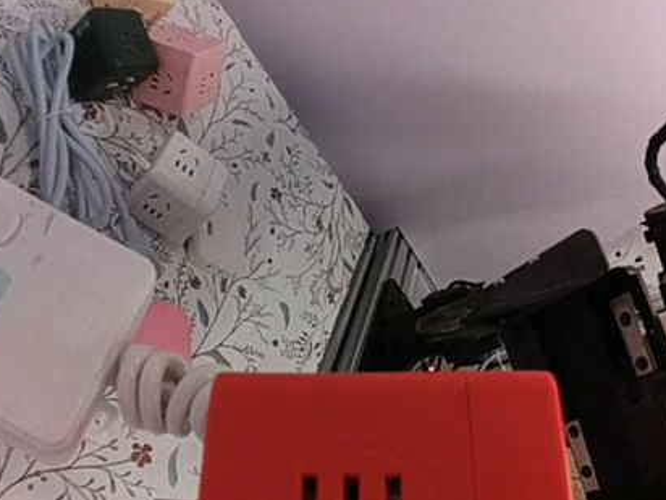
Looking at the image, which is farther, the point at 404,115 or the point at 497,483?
the point at 404,115

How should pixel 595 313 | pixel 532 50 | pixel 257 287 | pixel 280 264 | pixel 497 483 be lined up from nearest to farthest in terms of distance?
pixel 497 483 → pixel 595 313 → pixel 257 287 → pixel 280 264 → pixel 532 50

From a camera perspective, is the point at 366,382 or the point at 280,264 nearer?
the point at 366,382

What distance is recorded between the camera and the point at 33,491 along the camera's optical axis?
267 mm

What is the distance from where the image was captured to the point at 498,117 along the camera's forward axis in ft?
2.284

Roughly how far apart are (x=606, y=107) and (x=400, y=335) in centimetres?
40.2

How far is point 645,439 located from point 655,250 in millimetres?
394

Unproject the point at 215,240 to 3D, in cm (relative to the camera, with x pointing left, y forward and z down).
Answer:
(10.0, 46.6, -0.9)

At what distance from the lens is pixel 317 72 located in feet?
2.379

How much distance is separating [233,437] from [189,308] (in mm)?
361

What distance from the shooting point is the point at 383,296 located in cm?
70.4

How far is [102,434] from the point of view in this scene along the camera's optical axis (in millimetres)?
322

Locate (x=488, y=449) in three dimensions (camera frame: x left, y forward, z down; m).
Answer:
(-0.024, 0.081, 0.031)

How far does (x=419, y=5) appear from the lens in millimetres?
642

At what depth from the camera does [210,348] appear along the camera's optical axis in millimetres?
435

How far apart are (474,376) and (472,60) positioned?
2.135ft

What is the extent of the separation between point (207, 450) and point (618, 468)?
0.186 m

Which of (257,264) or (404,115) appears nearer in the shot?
(257,264)

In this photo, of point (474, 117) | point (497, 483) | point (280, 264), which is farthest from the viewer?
point (474, 117)

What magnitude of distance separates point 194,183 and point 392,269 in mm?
415

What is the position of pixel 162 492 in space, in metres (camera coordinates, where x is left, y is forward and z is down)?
(0.119, 0.340, 0.163)

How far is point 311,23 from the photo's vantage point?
69.0 cm

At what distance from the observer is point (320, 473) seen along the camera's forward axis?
0.081 m
